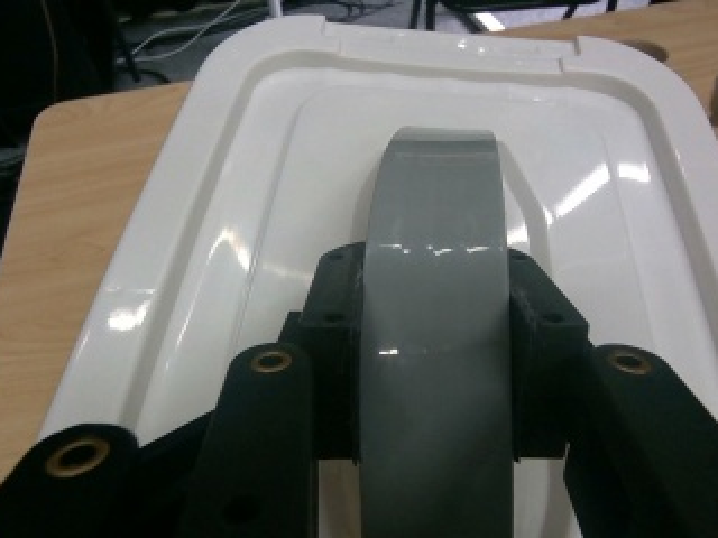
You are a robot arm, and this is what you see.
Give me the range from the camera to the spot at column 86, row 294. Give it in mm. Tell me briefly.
About 300 mm.
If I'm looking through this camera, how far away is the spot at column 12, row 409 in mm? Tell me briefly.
The spot at column 12, row 409 sits about 254 mm away.
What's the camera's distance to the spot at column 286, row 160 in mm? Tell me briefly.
167 mm, roughly.
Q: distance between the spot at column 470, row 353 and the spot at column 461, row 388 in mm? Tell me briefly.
That's roughly 6 mm.
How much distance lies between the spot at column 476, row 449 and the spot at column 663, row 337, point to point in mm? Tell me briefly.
approx 80 mm
